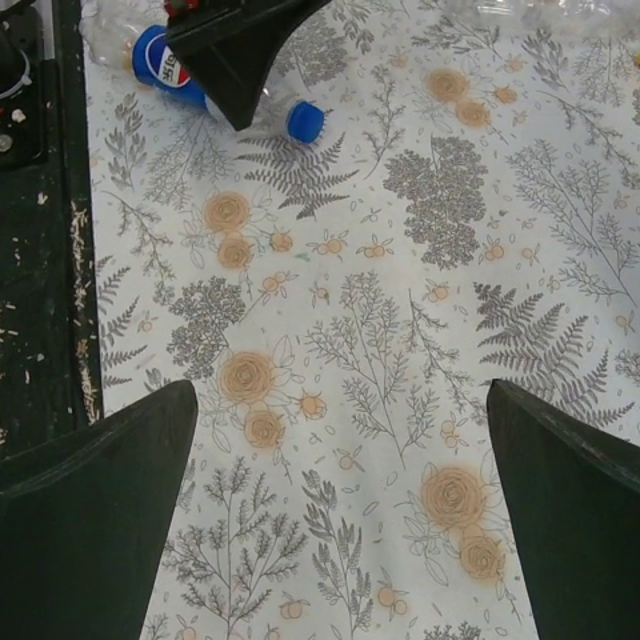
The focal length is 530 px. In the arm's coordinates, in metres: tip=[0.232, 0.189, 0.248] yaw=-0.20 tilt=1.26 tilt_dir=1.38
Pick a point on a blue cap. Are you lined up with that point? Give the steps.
Blue cap: at (306, 120)
Where the gripper would land, going straight down: (348, 481)
Gap right in the picture ≈ -0.035 m
Gap up in the picture ≈ 0.275 m
Picture right, in the arm's axes = (cos(yaw), sin(yaw)) = (cos(-0.20), sin(-0.20)) = (0.980, -0.199)
Picture up, in the arm's axes = (-sin(yaw), cos(yaw)) = (0.199, 0.980)
Move = gap right × picture right + gap up × picture up = -0.035 × (0.980, -0.199) + 0.275 × (0.199, 0.980) = (0.020, 0.276) m
Target = tip + move = (0.232, 0.189) + (0.020, 0.276) = (0.252, 0.465) m
Length of the move = √(0.020² + 0.276²) = 0.277 m
Lined up (within 0.02 m)? 0.277 ≥ 0.02, so no
